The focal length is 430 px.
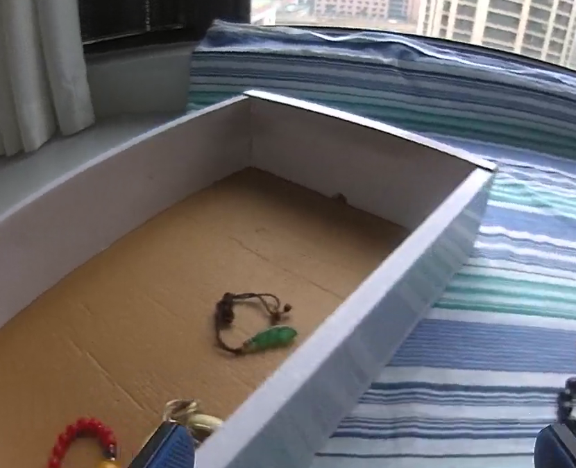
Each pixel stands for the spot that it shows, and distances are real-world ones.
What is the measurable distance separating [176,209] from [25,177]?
355 mm

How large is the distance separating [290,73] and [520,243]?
454 millimetres

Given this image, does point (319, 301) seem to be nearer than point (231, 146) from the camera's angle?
Yes

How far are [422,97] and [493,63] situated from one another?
6.01 inches

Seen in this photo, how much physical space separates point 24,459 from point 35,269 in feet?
0.605

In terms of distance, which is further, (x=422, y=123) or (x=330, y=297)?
(x=422, y=123)

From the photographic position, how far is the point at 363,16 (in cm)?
78.1

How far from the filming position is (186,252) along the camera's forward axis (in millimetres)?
423

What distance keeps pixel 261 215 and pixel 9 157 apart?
59.2 centimetres

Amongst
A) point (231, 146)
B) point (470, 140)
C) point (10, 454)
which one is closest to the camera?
point (10, 454)

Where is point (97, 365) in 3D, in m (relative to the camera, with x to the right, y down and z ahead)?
(-0.159, 0.098, 0.314)

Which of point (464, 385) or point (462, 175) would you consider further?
point (462, 175)

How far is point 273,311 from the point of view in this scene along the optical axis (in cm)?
35.3

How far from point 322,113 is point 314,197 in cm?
10.0

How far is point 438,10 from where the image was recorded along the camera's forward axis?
0.747 metres

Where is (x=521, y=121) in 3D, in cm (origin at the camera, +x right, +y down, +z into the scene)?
(38.6, -20.8, 64.1)

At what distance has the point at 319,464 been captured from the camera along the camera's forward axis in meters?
0.245

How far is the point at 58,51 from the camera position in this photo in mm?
650

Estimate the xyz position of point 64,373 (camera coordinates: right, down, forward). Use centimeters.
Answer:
(-18.9, 10.4, 30.7)

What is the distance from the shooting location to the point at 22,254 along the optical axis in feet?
1.153

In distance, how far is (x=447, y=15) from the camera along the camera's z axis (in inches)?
29.45

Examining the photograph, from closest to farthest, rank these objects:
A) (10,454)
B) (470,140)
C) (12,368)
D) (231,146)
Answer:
(10,454) → (12,368) → (231,146) → (470,140)

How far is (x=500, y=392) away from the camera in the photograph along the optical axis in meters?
0.280
